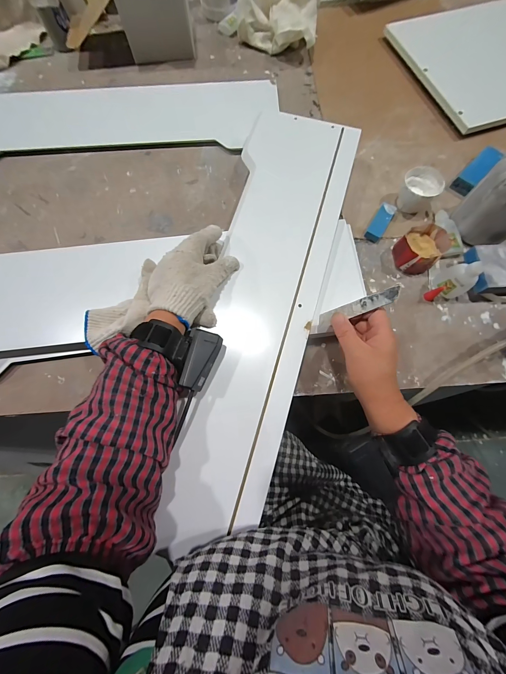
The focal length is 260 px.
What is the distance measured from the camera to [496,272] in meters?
0.375

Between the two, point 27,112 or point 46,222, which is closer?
point 46,222

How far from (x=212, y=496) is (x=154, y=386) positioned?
149 millimetres

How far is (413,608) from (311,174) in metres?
0.493

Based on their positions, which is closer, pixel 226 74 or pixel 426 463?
pixel 426 463

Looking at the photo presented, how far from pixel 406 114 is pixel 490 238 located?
12.79 inches

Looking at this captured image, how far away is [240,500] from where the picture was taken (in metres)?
0.307

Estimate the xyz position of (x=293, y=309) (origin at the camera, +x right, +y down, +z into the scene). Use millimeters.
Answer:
(55, -39, 354)

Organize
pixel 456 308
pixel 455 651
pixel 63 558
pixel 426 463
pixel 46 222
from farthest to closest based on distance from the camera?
pixel 46 222 → pixel 456 308 → pixel 426 463 → pixel 63 558 → pixel 455 651

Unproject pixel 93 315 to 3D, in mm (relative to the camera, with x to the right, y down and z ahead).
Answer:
(-205, -29, 334)

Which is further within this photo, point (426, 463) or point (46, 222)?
point (46, 222)

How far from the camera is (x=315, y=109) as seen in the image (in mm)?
520

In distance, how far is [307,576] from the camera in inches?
8.37

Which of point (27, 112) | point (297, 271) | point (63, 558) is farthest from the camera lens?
point (27, 112)

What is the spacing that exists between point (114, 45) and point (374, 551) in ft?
3.523

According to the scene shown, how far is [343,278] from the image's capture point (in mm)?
379

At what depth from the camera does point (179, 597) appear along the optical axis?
200 millimetres

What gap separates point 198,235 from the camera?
33.2cm

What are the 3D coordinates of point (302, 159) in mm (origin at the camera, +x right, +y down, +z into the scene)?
(78, -286, 410)

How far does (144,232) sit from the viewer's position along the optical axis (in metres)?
0.442

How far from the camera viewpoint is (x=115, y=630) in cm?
18.7

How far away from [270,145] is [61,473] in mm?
505

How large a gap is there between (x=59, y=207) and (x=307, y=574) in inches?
24.83
